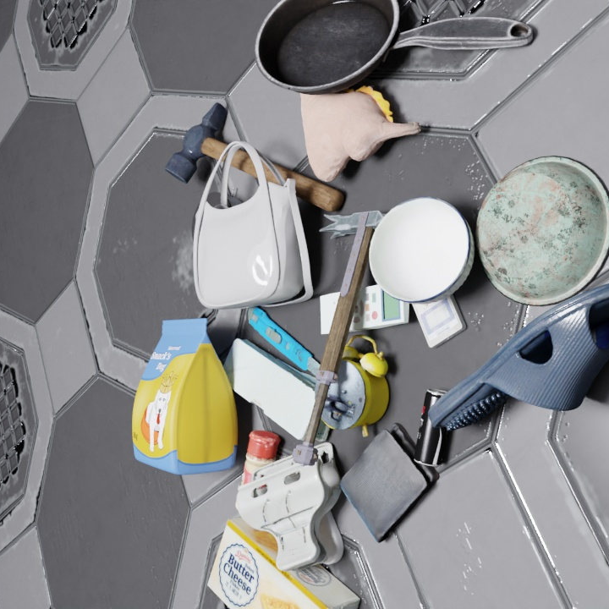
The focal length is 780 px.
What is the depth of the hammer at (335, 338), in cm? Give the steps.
Edges: (372, 211), (301, 464)
Actual span across the line of sight: about 30.7 cm
Span in pixels = sqrt((372 - 301)^2 + (464 - 211)^2) = 263 px
Distance from the camera = focal length * actual span / span in pixels = 780 * 30.7 / 263 = 91.0 cm
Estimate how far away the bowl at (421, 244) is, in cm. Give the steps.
Edges: (368, 250), (474, 250)
Actual span across the line of sight: about 11.7 cm
Span in pixels = 474 - 368 = 106 px
Distance from the camera = focal length * actual span / span in pixels = 780 * 11.7 / 106 = 86.1 cm
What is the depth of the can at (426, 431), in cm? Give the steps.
Edges: (441, 390), (425, 465)
Actual span across the line of sight: about 8.5 cm
Span in pixels = sqrt((441 - 425)^2 + (465 - 390)^2) = 77 px
Distance from the camera = focal length * actual span / span in pixels = 780 * 8.5 / 77 = 86.1 cm
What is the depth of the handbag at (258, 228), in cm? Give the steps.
Edges: (242, 141), (242, 308)
Actual span across the line of sight: about 22.2 cm
Span in pixels = 308 - 141 = 167 px
Distance from the camera = focal length * actual span / span in pixels = 780 * 22.2 / 167 = 103.7 cm
